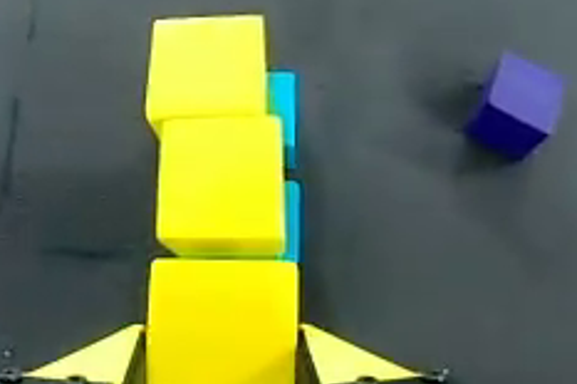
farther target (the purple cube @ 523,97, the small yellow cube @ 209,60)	The purple cube.
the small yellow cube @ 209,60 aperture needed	3.1 centimeters.
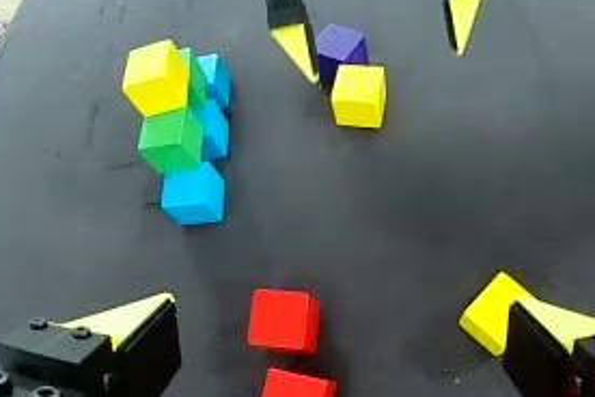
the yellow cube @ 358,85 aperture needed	3.4 centimeters.
